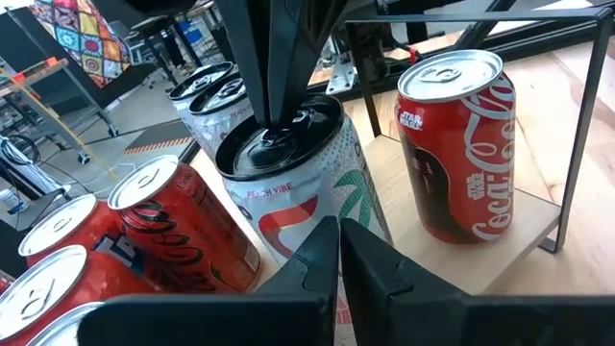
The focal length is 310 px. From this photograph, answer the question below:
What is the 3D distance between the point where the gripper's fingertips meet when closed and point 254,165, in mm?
40

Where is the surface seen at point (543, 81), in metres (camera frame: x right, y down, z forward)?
(0.309, -0.126, 0.408)

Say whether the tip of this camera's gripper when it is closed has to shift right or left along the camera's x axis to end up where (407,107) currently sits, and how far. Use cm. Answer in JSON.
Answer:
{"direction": "right", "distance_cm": 4.5}

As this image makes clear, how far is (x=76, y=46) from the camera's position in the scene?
14.970 ft

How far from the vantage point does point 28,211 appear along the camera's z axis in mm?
2727

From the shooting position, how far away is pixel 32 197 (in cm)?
287.2

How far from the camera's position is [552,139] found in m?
0.330

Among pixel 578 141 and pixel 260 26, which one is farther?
pixel 578 141

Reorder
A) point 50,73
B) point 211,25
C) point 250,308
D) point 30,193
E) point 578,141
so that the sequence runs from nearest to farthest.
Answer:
1. point 250,308
2. point 578,141
3. point 30,193
4. point 50,73
5. point 211,25

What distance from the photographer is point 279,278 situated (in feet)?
0.209

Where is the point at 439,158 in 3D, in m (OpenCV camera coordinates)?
(0.073, -0.010, 0.176)

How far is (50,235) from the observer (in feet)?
0.676

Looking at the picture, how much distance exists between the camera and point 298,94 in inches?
4.69

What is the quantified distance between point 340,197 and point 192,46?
4.957 m

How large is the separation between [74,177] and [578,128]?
4072 mm

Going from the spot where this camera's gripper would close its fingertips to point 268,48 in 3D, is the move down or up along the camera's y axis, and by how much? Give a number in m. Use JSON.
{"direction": "up", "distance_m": 0.067}

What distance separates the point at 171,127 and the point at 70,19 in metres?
2.886

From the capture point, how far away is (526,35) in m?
0.482

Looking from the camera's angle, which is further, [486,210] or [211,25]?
[211,25]

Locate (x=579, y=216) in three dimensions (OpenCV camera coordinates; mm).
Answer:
(227, 34, 259)

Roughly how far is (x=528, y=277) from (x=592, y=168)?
0.447 feet

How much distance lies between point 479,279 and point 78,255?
24.8cm

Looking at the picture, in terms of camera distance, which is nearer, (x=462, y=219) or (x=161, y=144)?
(x=462, y=219)

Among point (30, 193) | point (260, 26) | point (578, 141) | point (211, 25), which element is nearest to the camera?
point (260, 26)

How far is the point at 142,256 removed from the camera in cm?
23.2

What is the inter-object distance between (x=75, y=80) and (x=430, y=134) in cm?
475.8

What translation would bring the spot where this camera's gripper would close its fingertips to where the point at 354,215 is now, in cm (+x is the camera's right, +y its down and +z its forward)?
(0.9, -0.2, 2.7)
